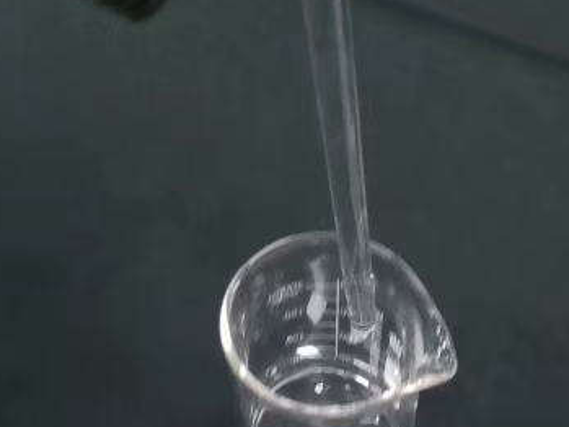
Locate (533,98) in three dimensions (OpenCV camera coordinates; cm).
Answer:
(13.0, -6.0, 51.7)

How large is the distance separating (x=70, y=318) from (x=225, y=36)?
0.193 metres

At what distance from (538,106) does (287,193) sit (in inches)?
5.54

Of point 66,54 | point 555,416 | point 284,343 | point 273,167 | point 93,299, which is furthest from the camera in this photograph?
point 66,54

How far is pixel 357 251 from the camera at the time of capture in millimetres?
341

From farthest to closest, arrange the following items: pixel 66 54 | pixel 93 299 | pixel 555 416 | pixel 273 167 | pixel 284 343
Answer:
pixel 66 54 → pixel 273 167 → pixel 93 299 → pixel 555 416 → pixel 284 343

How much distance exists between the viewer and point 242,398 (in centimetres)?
33.1

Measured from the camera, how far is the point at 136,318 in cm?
44.3

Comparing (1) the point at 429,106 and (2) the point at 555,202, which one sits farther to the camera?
(1) the point at 429,106

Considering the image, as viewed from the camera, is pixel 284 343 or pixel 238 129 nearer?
pixel 284 343

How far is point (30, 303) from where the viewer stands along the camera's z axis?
1.473 ft

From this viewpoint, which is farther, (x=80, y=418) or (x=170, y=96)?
(x=170, y=96)

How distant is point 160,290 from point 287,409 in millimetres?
157

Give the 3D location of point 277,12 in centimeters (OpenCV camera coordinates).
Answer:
(-0.4, -11.6, 56.5)

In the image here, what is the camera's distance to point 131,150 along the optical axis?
50.4 cm

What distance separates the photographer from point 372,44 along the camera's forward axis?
1.790ft

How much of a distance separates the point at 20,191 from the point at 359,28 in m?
0.206

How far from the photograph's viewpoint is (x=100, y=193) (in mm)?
487

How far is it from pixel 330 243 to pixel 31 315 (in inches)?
6.52

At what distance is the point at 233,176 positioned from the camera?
1.612 ft

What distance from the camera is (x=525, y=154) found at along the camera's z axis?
0.494 meters

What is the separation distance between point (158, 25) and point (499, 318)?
10.13 inches

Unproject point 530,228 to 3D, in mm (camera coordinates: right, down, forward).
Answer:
(115, 7, 466)
